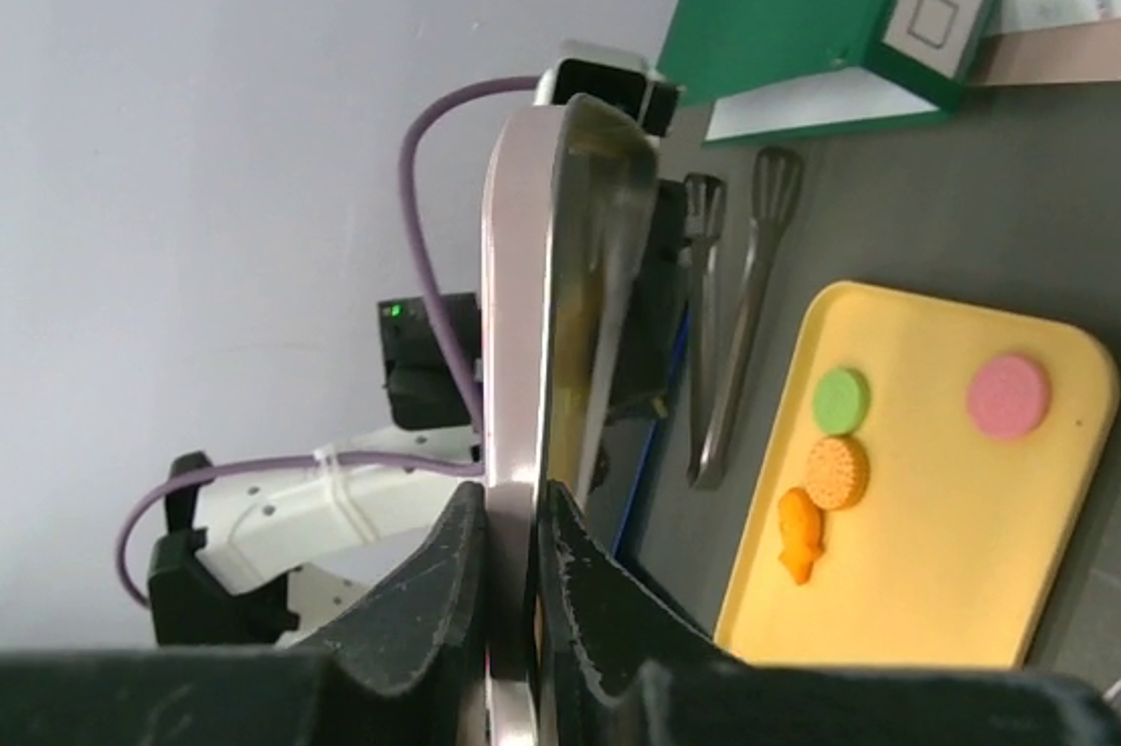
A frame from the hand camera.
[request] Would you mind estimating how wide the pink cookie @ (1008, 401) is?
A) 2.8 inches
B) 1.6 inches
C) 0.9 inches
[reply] B) 1.6 inches
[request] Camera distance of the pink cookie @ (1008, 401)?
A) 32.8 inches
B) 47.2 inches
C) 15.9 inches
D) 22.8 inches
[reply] C) 15.9 inches
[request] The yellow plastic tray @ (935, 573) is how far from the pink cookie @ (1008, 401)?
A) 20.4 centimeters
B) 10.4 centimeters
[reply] B) 10.4 centimeters
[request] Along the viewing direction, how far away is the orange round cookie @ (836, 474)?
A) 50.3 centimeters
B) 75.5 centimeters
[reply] A) 50.3 centimeters
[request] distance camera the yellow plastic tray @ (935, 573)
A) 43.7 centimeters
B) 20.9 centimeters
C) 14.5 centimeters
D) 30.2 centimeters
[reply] A) 43.7 centimeters
